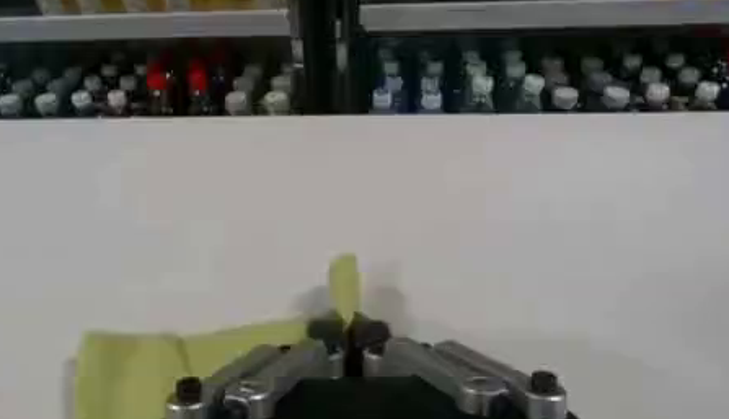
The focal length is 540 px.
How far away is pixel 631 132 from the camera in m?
0.362

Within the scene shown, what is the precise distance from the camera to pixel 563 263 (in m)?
0.262

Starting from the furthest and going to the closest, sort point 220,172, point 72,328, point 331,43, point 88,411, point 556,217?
point 331,43, point 220,172, point 556,217, point 72,328, point 88,411

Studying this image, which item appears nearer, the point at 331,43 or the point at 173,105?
the point at 331,43

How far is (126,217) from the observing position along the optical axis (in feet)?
0.967

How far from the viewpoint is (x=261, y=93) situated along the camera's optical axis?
0.995 meters

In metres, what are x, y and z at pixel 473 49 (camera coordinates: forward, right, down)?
(1.022, 0.202, -0.297)

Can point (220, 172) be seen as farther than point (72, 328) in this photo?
Yes

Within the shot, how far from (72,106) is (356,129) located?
833 millimetres

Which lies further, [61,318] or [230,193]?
[230,193]

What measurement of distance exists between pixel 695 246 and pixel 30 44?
1248 mm

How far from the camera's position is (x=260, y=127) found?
0.378 metres

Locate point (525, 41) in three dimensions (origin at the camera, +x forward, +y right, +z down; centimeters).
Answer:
(103.3, 30.1, -31.4)

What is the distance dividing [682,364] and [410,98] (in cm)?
82.4

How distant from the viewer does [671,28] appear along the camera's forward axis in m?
1.022

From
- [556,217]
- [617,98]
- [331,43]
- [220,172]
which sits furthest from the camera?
[617,98]

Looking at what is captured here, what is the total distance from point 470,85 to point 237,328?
0.775m

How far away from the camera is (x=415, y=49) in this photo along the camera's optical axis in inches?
40.67

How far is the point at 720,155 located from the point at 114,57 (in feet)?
3.577

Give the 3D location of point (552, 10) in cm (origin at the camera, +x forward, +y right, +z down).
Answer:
(80.9, 27.4, -29.2)

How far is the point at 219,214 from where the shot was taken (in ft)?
0.974

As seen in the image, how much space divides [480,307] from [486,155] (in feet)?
0.432

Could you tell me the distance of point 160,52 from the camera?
1018mm
